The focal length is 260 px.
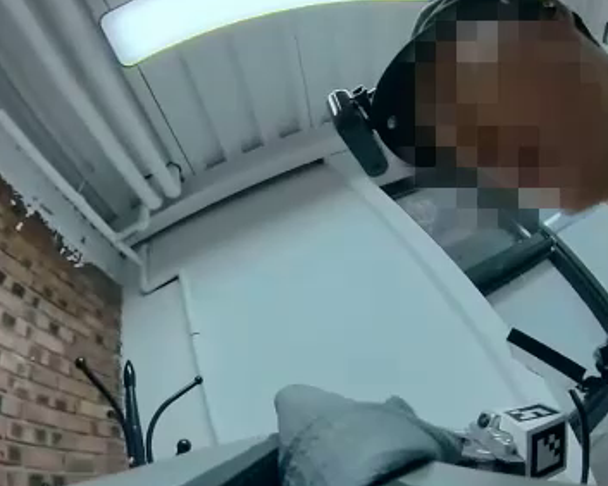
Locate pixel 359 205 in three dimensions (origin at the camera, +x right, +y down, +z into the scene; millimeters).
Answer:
(272, -188, 1311)

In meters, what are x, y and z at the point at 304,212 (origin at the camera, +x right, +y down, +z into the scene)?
(0.000, -0.153, 1.335)

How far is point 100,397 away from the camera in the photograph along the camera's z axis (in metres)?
0.66

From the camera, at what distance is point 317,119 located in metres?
1.61

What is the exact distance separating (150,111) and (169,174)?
0.37 meters

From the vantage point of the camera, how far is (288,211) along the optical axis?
1363 millimetres

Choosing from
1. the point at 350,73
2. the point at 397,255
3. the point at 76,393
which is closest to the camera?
the point at 76,393

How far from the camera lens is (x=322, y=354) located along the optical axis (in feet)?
2.69

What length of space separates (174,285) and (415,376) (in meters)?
1.09

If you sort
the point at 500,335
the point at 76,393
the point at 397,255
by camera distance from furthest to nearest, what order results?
the point at 397,255 > the point at 500,335 > the point at 76,393

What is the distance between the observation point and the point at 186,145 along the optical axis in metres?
1.39

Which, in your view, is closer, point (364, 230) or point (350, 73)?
point (364, 230)

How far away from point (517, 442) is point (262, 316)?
0.88 metres

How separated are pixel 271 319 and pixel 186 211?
852 millimetres

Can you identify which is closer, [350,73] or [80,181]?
[80,181]

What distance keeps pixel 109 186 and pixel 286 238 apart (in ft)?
3.48

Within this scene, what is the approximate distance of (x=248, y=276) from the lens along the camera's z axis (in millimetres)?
1102

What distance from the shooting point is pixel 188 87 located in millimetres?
1202

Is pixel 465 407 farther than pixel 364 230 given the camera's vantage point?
No

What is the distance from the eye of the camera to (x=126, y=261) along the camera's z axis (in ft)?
4.39

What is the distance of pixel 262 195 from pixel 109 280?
3.084ft

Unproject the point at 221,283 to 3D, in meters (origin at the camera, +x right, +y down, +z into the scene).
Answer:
(-0.364, 0.170, 1.099)

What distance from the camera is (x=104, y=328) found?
0.90 meters
